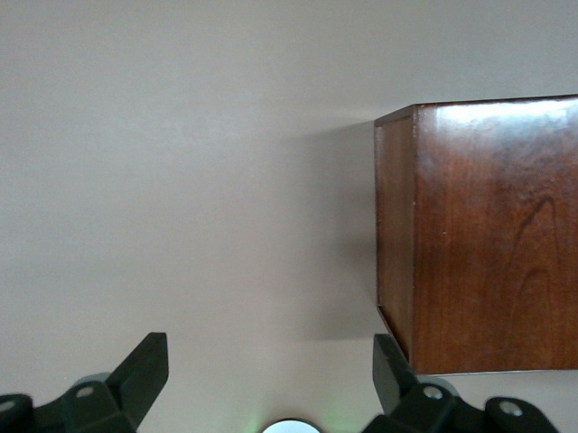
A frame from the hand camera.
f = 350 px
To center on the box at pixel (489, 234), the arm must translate right.
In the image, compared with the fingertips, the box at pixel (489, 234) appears higher.
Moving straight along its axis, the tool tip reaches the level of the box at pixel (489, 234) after 26 cm.
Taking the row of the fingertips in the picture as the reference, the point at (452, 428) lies below it.
